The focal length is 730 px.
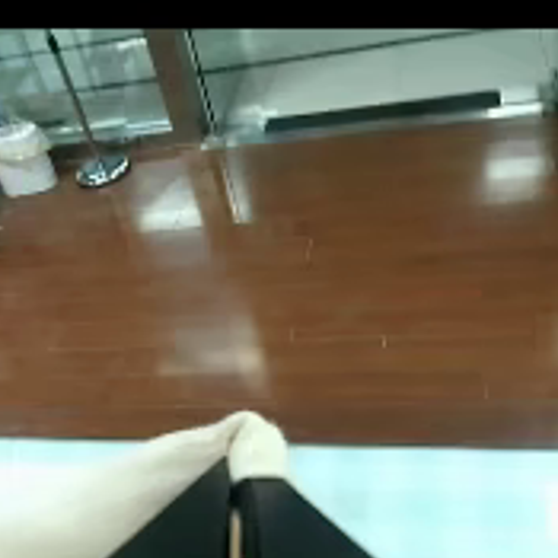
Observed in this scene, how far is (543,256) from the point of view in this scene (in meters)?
1.46

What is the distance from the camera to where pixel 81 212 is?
2.10 meters

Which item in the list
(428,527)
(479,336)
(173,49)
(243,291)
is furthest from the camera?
(173,49)

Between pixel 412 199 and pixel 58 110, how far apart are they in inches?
65.01

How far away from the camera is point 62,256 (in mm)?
1917

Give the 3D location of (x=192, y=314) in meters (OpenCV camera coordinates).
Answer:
(-0.186, 0.076, 1.574)

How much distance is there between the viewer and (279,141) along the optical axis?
2199 millimetres

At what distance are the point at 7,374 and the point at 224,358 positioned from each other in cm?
50.5

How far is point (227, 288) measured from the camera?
1620mm

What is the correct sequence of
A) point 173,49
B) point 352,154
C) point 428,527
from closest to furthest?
point 428,527, point 352,154, point 173,49

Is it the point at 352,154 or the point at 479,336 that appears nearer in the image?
the point at 479,336

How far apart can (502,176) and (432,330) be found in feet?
1.97

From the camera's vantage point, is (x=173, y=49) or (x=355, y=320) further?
(x=173, y=49)

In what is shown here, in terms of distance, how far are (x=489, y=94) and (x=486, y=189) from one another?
2.125 feet

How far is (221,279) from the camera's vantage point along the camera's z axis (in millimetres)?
1665

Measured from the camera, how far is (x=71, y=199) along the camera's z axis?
217.0 centimetres

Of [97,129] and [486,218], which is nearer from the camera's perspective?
[486,218]

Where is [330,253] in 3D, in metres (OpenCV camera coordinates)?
(0.111, -0.055, 1.627)

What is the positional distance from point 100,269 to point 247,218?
1.288 feet

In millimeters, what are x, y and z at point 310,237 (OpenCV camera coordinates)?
(73, -95, 1705)

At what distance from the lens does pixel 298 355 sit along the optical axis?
4.420 feet

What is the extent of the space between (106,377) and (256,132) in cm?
104.6

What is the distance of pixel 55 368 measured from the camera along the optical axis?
59.94 inches
